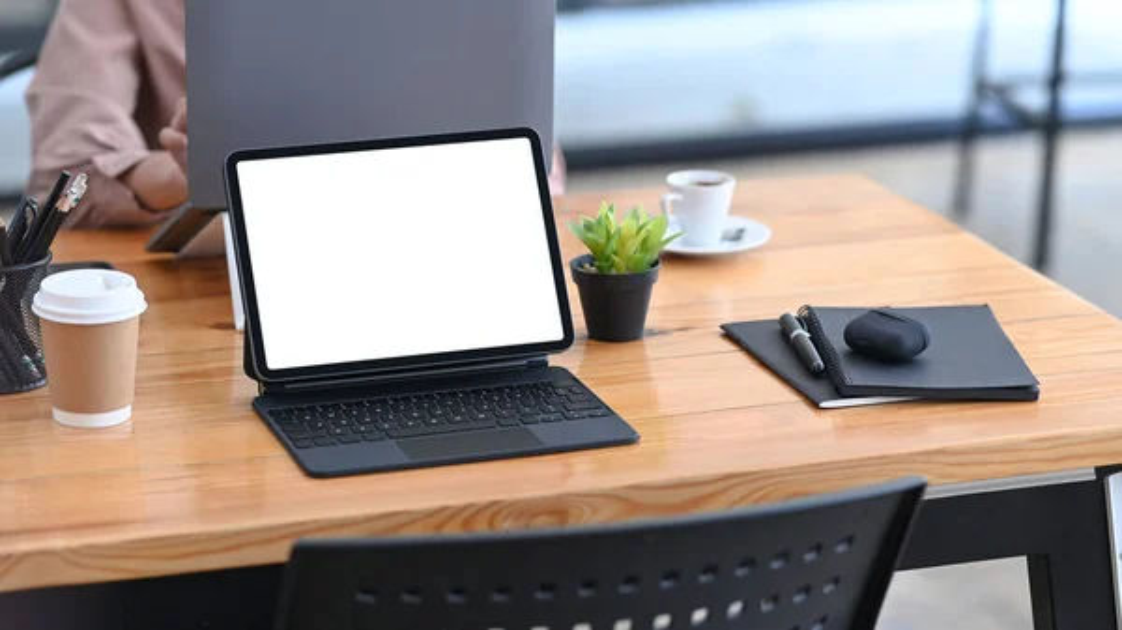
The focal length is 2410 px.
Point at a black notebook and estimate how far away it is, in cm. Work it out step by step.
Location: (930, 374)
Edge pixels: (728, 329), (1027, 367)
Size in the image = √((1027 − 728)² + (367 − 329)²) = 301 px
Real size ≈ 23.1 cm
Depth = focal length × real size / size in the image = 2410 × 23.1 / 301 = 185.0 cm
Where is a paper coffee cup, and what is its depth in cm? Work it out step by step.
Location: (90, 344)
Edge pixels: (88, 270), (92, 427)
Size in the image = √((92 − 88)² + (427 − 270)²) = 157 px
Real size ≈ 11.4 cm
Depth = focal length × real size / size in the image = 2410 × 11.4 / 157 = 175.0 cm
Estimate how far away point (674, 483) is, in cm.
168.0
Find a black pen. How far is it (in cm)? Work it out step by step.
Location: (43, 215)
Edge pixels: (19, 260), (68, 171)
Size in the image = √((68 − 19)² + (260 − 171)²) = 102 px
Real size ≈ 7.8 cm
Depth = focal length × real size / size in the image = 2410 × 7.8 / 102 = 184.3 cm
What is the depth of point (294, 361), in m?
1.810
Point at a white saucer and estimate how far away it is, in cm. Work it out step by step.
Location: (732, 242)
Edge pixels: (666, 249), (769, 232)
Size in the image = √((769 − 666)² + (249 − 232)²) = 104 px
Real size ≈ 9.8 cm
Depth = focal length × real size / size in the image = 2410 × 9.8 / 104 = 227.1 cm
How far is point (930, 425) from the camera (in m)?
1.764
